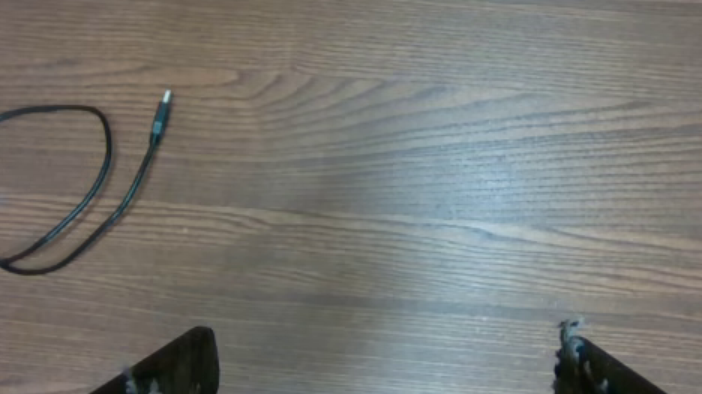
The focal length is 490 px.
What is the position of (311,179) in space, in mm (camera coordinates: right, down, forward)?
(-34, -16, 439)

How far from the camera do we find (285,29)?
0.45 metres

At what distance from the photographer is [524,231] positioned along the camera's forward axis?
42.2 cm

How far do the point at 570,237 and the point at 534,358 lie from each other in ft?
0.37

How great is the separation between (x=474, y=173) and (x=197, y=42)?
0.28 meters

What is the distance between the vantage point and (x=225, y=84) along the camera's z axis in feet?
1.47

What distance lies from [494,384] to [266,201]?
257 millimetres

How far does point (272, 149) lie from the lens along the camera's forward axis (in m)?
0.44

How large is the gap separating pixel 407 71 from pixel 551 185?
0.541 feet

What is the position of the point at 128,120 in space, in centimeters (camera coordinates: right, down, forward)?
(-19.9, -6.9, 45.3)

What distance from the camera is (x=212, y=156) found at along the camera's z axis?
446mm

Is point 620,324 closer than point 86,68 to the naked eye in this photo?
Yes

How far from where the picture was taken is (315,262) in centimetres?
43.6

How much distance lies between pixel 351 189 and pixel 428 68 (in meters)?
0.13

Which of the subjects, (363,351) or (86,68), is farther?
(86,68)

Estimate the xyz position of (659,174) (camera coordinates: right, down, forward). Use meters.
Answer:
(0.278, -0.020, 0.415)

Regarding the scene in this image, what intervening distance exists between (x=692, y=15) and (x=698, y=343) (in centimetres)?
29.9

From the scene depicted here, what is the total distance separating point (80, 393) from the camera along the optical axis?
449mm

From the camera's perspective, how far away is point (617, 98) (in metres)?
0.42

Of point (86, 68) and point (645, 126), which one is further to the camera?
point (86, 68)

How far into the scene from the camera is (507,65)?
42.9 cm
